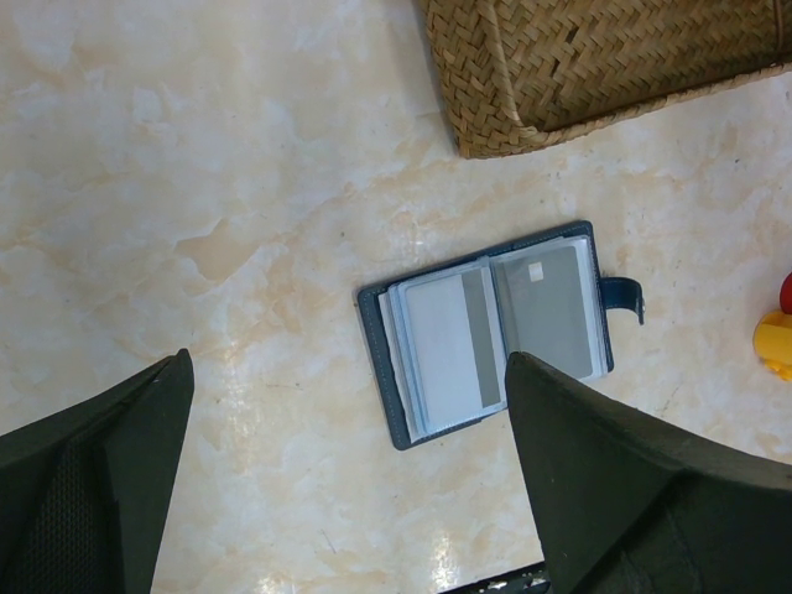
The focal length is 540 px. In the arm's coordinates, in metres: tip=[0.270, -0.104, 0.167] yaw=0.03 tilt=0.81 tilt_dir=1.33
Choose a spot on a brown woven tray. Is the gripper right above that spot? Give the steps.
Brown woven tray: pixel (559, 67)
Where the gripper would land: (273, 306)
Error right in the picture ~ 0.172 m
Error up in the picture ~ 0.141 m
Picture right, in the arm's axes = (cos(yaw), sin(yaw)) = (cos(0.03), sin(0.03)) = (1.000, 0.030)
Picture up, in the arm's axes = (-sin(yaw), cos(yaw)) = (-0.030, 1.000)
Move = error right * picture right + error up * picture up = 0.172 * (1.000, 0.030) + 0.141 * (-0.030, 1.000) = (0.168, 0.146) m
New position = tip + move = (0.270, -0.104) + (0.168, 0.146) = (0.438, 0.042) m
Length of the move = sqrt(0.168**2 + 0.146**2) = 0.223 m
Lined up (within 0.02 m)? 0.223 >= 0.02, so no
